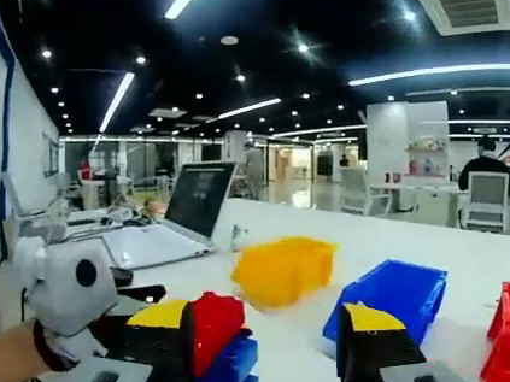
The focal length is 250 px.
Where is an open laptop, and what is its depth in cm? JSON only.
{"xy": [189, 203], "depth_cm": 78.4}
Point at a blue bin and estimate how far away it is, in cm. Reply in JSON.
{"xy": [392, 293], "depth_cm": 34.7}
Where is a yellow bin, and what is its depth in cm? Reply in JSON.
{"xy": [285, 266], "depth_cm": 39.2}
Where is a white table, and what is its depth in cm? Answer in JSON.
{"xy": [452, 245], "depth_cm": 60.9}
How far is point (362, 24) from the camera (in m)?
2.39
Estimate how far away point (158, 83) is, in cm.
416.6
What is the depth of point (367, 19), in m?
2.27
